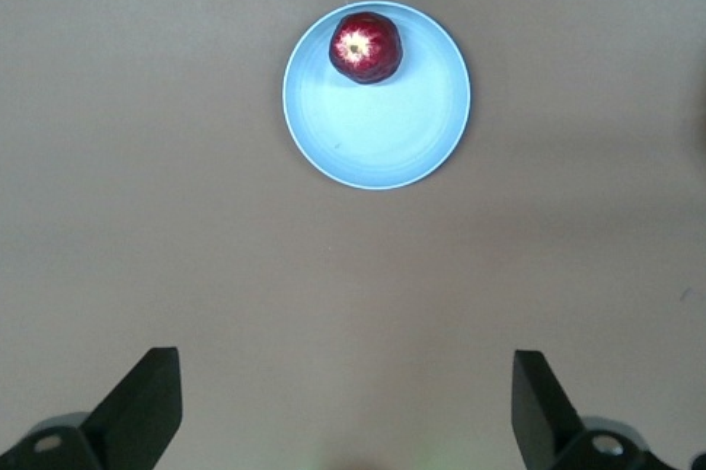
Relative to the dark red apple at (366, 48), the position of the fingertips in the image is lower.
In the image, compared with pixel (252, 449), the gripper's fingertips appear higher.
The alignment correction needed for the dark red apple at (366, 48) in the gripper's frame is 0.5 centimetres to the left and 14.4 centimetres up.
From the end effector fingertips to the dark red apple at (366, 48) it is 40.6 centimetres.
